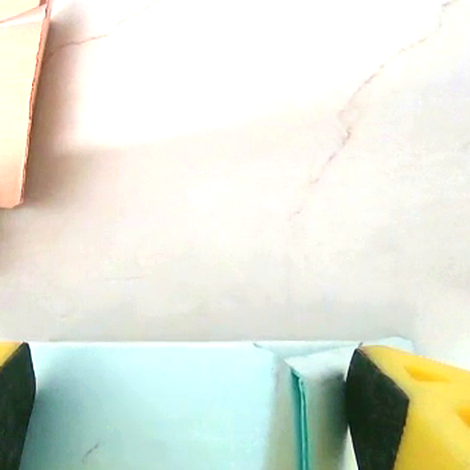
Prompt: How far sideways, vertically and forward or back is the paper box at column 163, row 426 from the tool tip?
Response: 5 millimeters left; 0 millimeters down; 11 millimeters back

